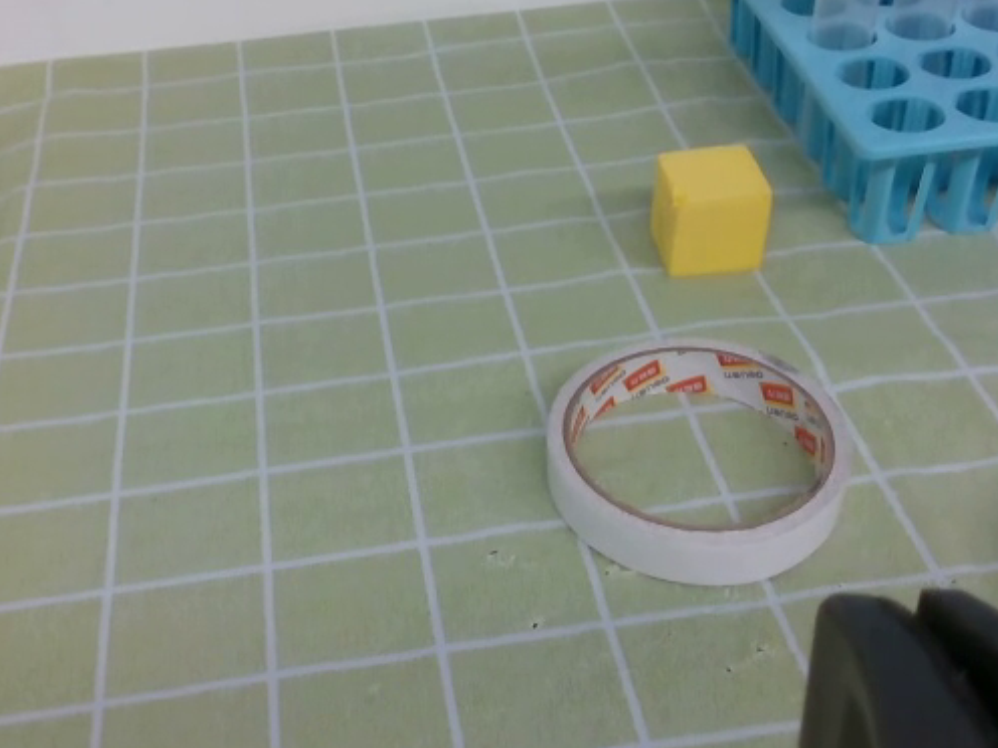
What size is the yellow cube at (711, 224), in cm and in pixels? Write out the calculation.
Physical size ~ 4.8 cm
Edge pixels: (707, 149), (715, 272)
Apparent size = sqrt((715 - 707)**2 + (272 - 149)**2) = 123 px
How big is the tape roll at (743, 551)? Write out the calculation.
Physical size ~ 9.2 cm
Edge pixels: (548, 462), (850, 462)
Apparent size = 850 - 548 = 302 px
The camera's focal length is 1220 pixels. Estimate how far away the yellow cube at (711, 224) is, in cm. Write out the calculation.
Distance = focal length * physical size / apparent size = 1220 * 4.8 / 123 = 47.6 cm
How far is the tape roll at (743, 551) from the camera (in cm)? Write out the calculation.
Distance = focal length * physical size / apparent size = 1220 * 9.2 / 302 = 37.2 cm
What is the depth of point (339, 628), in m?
0.36
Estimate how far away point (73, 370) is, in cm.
46.7
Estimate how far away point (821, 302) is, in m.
0.47
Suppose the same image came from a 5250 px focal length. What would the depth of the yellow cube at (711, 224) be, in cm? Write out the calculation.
Distance = focal length * physical size / apparent size = 5250 * 4.8 / 123 = 204.9 cm
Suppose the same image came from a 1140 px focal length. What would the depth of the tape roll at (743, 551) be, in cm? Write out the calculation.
Distance = focal length * physical size / apparent size = 1140 * 9.2 / 302 = 34.7 cm
